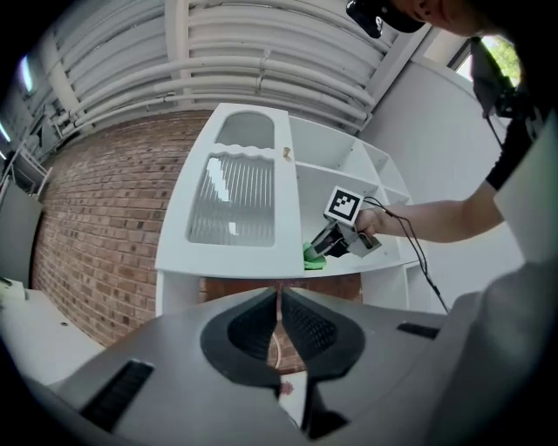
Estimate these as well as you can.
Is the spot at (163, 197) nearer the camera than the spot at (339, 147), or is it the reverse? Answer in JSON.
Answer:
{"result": "spot at (163, 197)"}
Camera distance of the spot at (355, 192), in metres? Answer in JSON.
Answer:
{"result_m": 0.517}
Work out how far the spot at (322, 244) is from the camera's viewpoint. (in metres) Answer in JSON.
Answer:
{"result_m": 0.290}
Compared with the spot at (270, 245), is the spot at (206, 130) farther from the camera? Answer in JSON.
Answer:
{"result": true}
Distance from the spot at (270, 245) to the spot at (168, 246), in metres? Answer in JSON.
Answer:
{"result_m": 0.208}
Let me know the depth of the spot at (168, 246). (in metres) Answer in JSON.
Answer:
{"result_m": 0.215}
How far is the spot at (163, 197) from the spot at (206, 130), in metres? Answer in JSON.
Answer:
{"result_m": 0.451}
